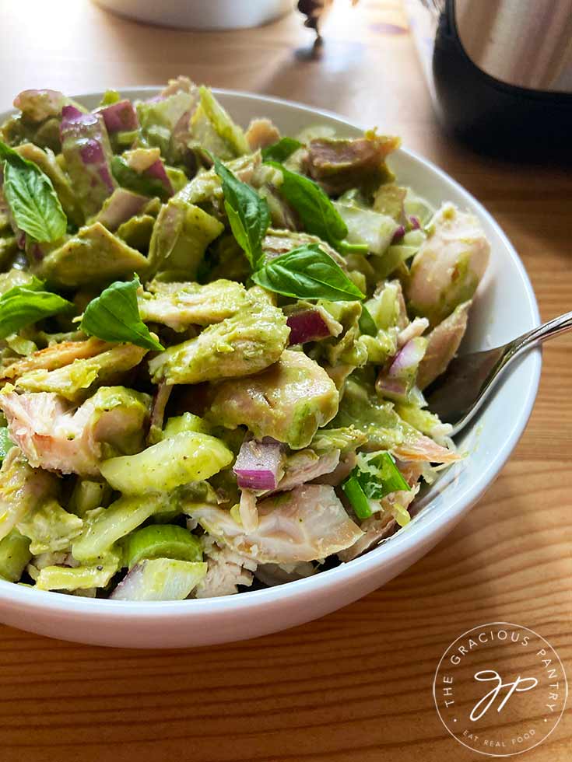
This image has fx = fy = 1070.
Which is the more distant of the chopped red onion piece at pixel column 87, row 156 and the shredded chicken piece at pixel column 224, row 571?
The chopped red onion piece.
How far should the jaws open to grab the sliced celery piece at pixel column 167, row 464?
Close to 1.5 centimetres.
For my lab report, what is the width of the chopped red onion piece at pixel column 87, row 156?
Best guess: 1.7 centimetres.
